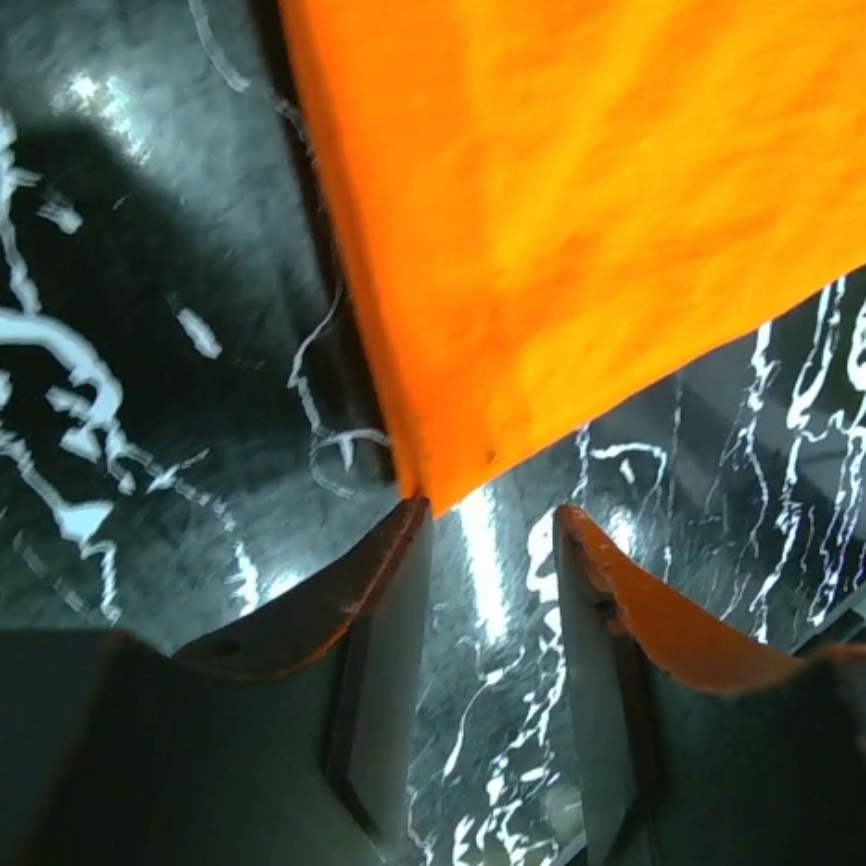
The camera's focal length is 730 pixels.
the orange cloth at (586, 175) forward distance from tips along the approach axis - 2 in
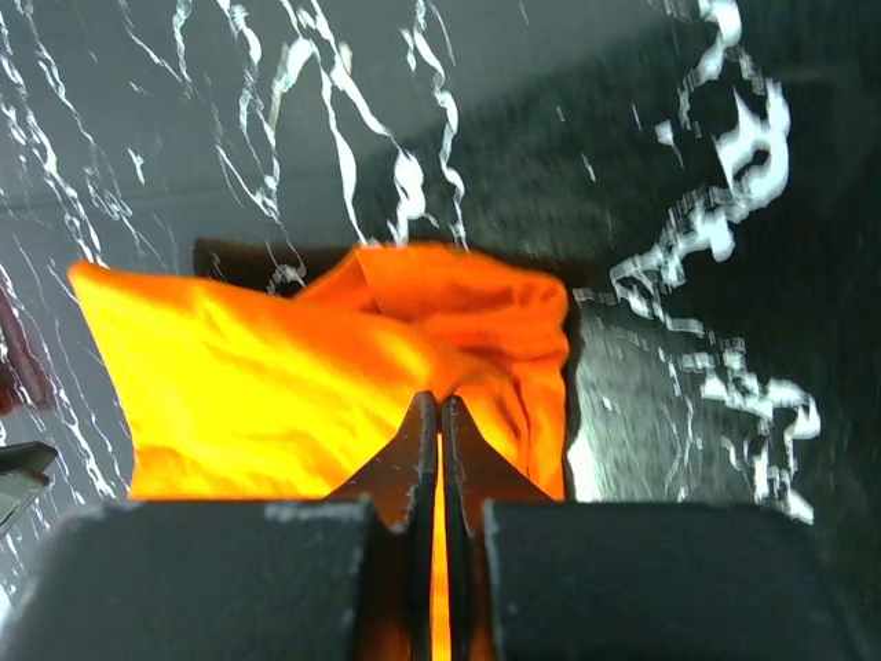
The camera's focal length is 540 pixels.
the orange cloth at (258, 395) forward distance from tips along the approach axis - 2 in
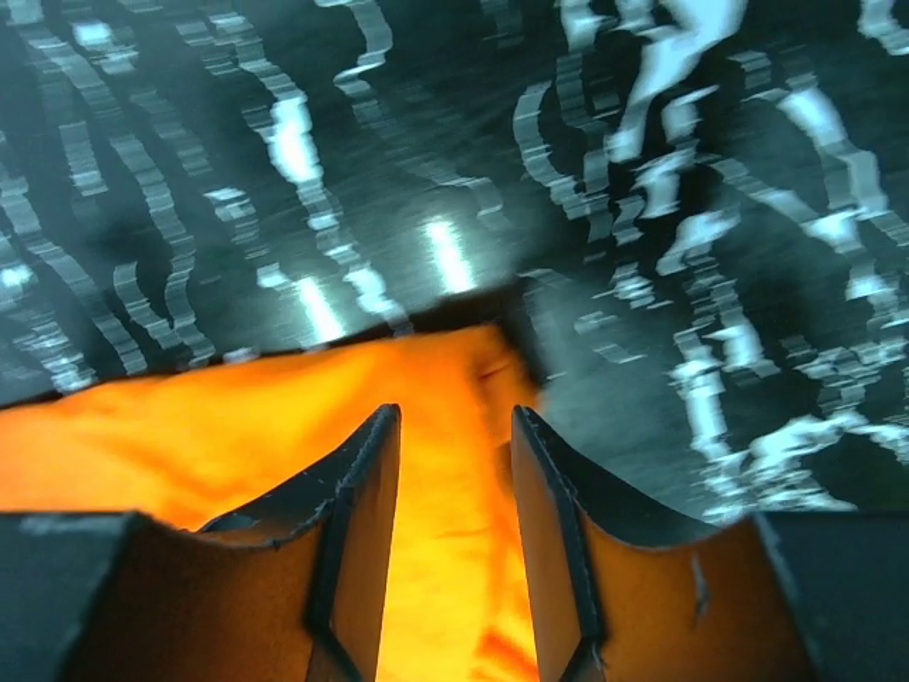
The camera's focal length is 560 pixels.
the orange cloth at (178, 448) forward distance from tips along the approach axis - 2 in
